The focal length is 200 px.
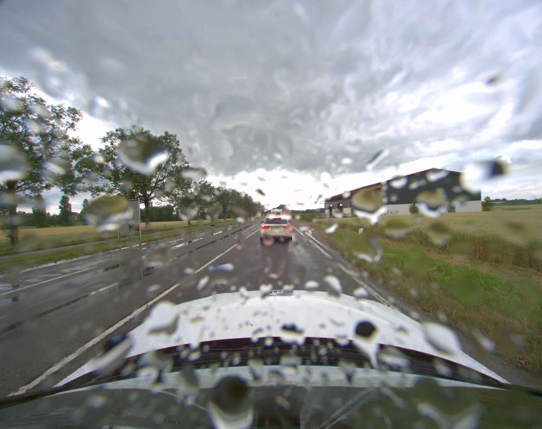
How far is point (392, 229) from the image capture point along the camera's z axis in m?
12.5

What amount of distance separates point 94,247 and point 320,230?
16309 millimetres

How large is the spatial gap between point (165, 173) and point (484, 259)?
31670mm

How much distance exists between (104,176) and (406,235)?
28.4 m

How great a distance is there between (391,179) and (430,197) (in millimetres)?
9969

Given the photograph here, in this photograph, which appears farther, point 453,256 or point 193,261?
point 453,256

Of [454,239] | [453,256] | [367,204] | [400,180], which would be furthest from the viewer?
[367,204]

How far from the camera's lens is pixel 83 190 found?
15.4 m

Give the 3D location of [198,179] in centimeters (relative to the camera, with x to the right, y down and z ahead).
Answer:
(-1548, -673, 4111)

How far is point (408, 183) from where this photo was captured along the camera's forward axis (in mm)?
45619

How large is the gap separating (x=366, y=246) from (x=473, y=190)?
55.7 metres

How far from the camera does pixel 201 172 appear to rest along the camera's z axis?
1621 inches

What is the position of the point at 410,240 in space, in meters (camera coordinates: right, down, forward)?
(7.25, 1.43, 10.83)

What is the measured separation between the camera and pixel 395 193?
4561 cm

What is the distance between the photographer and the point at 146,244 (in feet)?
43.4

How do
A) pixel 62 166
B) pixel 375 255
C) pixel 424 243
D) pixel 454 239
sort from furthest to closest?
1. pixel 62 166
2. pixel 424 243
3. pixel 454 239
4. pixel 375 255

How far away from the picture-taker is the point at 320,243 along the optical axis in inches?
398

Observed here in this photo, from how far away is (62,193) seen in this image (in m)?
15.5

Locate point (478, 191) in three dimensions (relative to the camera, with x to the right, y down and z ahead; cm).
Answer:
(4550, -481, 4532)

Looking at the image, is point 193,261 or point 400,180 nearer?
point 193,261

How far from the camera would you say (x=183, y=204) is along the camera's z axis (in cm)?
3660

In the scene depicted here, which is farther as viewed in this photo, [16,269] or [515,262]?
[16,269]

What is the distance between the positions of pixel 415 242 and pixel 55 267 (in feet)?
51.1
